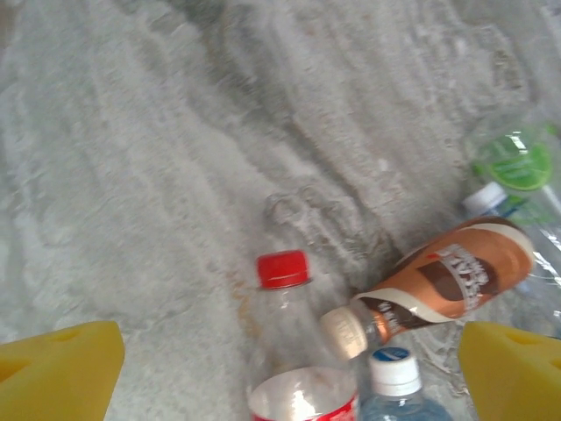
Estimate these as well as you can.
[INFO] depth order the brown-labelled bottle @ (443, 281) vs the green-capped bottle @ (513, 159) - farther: green-capped bottle
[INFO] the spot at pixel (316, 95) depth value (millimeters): 264
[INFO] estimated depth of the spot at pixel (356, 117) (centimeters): 27.7
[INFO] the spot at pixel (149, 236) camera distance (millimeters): 203
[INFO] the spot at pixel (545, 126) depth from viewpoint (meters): 0.288
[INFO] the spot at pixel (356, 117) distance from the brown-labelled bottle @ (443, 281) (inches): 5.5
